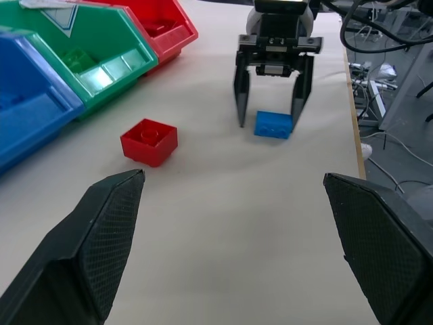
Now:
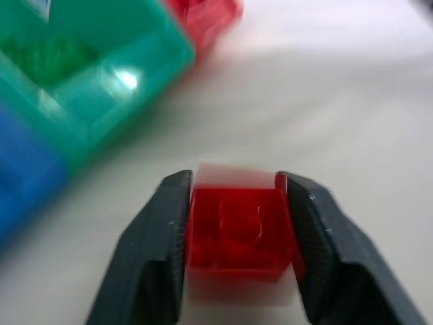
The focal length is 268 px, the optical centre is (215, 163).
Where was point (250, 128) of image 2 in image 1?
[189, 103]
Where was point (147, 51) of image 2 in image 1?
[129, 57]
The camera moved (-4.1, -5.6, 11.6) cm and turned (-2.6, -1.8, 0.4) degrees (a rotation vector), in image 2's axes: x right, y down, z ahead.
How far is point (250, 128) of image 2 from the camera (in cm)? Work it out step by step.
Same point in image 1: (189, 103)
Lens distortion: small
Corrected for the turn = (189, 103) rotated by (2.6, 1.8, -0.4) degrees = (197, 90)
Disparity in x = 197 − 250 = -53 px
Pixels from centre = 197 − 215 = -18 px
Depth = (focal length × move right − pixels from centre × move ahead) / disparity = (268 × (-4.1) − (-18) × 11.6) / (-53) = (-1098.8 − (-208.8)) / (-53) = -890 / (-53) = 16.8 cm
